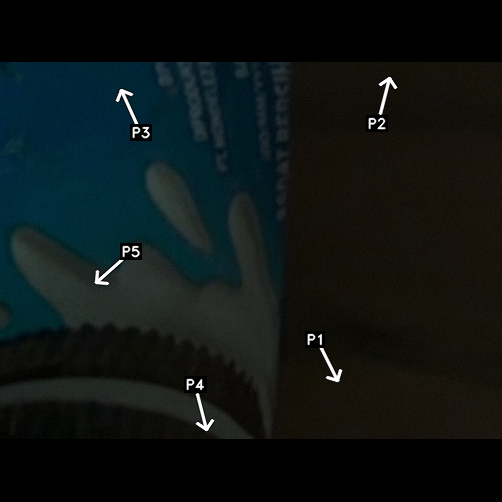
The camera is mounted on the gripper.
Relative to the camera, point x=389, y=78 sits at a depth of 9.7 cm.
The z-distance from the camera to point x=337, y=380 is 9.9 cm.
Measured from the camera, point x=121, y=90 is 6.9 cm away.
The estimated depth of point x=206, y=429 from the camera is 6.7 cm.
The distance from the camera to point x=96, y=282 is 6.6 cm.
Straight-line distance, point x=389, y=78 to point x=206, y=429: 4.8 cm.
